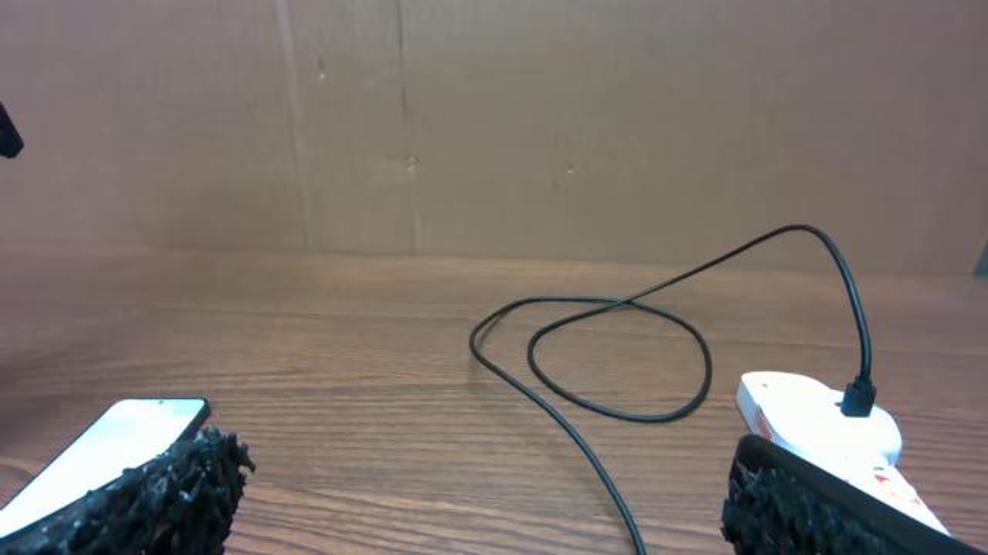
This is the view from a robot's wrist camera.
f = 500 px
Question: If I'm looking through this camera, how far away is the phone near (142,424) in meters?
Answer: 0.356 m

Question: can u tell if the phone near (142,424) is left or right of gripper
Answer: left

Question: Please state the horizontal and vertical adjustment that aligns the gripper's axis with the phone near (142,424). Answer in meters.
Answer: left: 0.251 m, then down: 0.174 m

